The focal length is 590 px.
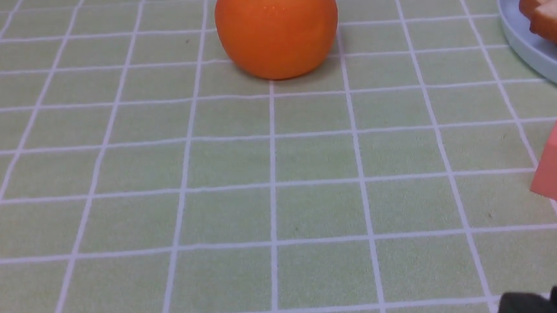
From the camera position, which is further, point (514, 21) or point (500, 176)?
point (514, 21)

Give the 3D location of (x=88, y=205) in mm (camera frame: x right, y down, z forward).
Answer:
(-97, 26, 309)

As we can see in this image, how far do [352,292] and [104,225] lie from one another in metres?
0.129

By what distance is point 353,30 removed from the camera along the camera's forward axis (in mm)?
416

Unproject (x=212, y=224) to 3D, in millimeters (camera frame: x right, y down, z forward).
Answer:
(-33, 34, 295)

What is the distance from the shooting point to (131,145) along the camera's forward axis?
34.2 centimetres

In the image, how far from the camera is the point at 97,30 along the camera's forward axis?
433 mm

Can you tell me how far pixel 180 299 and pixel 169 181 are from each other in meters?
0.077

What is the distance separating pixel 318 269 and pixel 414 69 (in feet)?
0.556

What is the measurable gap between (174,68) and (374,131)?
143 mm

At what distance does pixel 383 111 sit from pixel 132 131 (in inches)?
5.84

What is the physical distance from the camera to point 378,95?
1.188 feet

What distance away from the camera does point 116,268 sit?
0.279 m

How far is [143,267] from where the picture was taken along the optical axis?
27.8 cm

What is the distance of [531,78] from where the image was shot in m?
0.365

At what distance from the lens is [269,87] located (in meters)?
0.375

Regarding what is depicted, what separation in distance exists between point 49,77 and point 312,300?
24.0 centimetres

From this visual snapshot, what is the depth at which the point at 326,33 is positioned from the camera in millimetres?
360

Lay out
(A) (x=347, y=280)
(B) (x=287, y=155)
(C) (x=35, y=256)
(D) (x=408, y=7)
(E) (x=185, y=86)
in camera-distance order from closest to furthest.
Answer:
1. (A) (x=347, y=280)
2. (C) (x=35, y=256)
3. (B) (x=287, y=155)
4. (E) (x=185, y=86)
5. (D) (x=408, y=7)

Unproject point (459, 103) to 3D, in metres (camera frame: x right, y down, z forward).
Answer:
(0.110, -0.032, 0.353)

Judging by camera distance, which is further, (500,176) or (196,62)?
(196,62)

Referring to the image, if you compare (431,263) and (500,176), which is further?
(500,176)

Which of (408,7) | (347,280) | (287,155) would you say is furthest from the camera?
(408,7)
